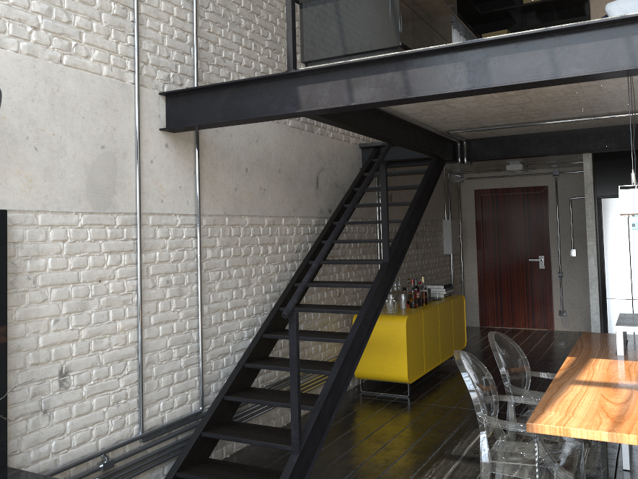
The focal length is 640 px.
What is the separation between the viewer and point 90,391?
3502mm

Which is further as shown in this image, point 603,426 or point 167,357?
point 167,357

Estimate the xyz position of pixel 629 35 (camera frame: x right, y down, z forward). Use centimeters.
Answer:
(139, -91, 285)

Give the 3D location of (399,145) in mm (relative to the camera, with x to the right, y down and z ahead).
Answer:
(652, -762, 5162)

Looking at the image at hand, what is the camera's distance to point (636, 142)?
572 centimetres

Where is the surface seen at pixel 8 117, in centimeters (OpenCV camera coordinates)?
(-151, -59, 303)

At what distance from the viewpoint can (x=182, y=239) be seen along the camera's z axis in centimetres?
420

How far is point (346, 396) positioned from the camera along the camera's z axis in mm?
6257

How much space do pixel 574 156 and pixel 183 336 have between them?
607 cm

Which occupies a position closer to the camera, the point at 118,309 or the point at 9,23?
the point at 9,23

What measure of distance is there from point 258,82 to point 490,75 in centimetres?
136

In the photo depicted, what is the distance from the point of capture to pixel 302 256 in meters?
5.69

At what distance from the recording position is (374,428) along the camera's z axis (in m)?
5.25

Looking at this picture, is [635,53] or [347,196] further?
[347,196]

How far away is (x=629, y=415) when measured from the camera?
2935mm

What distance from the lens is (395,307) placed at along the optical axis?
6.46m

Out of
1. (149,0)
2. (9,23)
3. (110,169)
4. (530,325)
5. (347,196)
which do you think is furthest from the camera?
(530,325)

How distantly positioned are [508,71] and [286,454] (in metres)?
3.07

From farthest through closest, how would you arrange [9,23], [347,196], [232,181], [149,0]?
1. [347,196]
2. [232,181]
3. [149,0]
4. [9,23]

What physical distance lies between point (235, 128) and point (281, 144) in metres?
0.68

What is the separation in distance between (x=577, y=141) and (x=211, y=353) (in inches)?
152

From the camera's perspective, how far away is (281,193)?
5.37 metres

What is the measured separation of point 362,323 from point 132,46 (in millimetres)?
2392
